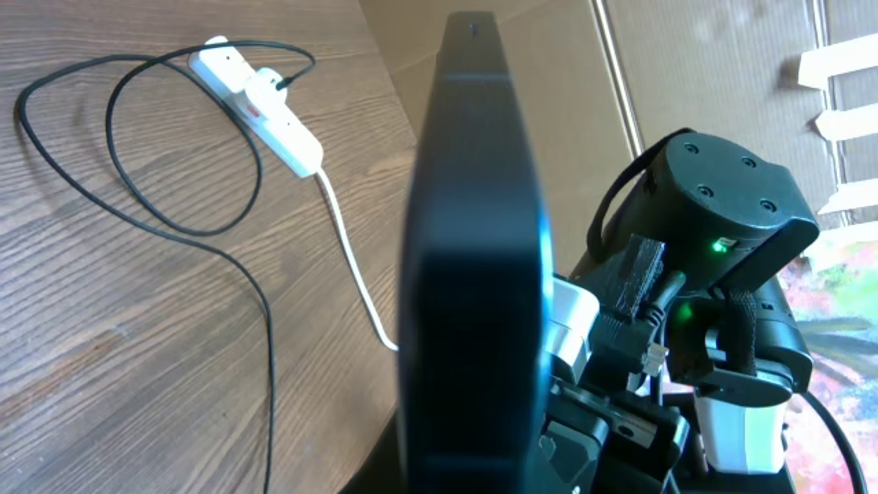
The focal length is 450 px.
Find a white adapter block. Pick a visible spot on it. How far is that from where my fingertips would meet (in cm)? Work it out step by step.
Where the fingertips would meet: at (435, 405), depth ≈ 9.5 cm
White adapter block: at (242, 87), depth ≈ 54.0 cm
Forward = object depth - fingertip depth = 54.0 - 9.5 = 44.5 cm
Right of the fingertips ≈ -24.0 cm
Down from the fingertips ≈ -23.0 cm
Distance = sqrt(forward^2 + right^2 + down^2) = sqrt(44.5^2 + (-24.0)^2 + (-23.0)^2) = 55.5 cm
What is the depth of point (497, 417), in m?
0.053
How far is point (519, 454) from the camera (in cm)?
5.5
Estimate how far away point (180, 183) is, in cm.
48.1
